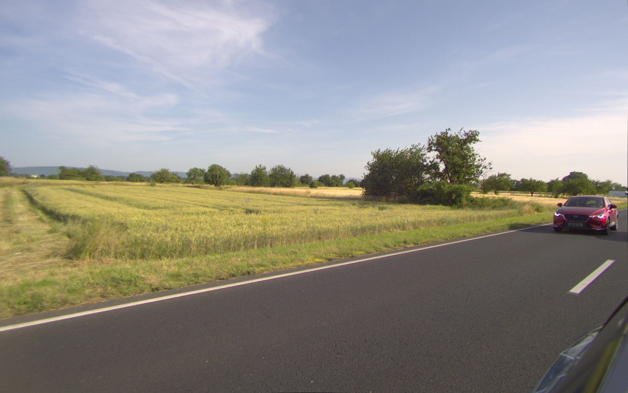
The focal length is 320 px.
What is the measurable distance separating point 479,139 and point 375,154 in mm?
13914

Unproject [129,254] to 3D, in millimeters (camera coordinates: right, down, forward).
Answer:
(-4687, 1535, 8429)

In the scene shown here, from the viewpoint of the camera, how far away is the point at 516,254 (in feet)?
26.7

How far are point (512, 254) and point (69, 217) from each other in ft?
59.9

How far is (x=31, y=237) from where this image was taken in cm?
1065

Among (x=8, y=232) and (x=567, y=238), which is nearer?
(x=567, y=238)

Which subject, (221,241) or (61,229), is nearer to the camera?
(221,241)

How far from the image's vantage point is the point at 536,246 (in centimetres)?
934

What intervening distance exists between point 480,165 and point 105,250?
34.3 metres

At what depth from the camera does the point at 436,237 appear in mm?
10703

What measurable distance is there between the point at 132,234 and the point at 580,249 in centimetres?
1240

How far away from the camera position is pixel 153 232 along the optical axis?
10.6 metres

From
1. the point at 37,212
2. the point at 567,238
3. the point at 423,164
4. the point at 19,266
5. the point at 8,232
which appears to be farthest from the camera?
the point at 423,164

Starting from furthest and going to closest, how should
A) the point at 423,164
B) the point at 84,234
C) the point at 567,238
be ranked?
the point at 423,164, the point at 567,238, the point at 84,234

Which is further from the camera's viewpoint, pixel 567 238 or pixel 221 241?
pixel 567 238

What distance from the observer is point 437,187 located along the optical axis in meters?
40.0

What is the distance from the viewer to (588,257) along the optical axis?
7.73 meters

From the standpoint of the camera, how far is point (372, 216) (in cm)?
1770

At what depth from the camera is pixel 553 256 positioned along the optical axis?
7864mm

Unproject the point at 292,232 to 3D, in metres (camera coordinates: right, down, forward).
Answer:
(-0.62, 1.36, 11.56)

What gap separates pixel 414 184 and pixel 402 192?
1.86 meters

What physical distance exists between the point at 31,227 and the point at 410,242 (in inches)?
641

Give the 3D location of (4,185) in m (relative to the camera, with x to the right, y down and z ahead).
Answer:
(-55.87, -1.28, 59.37)
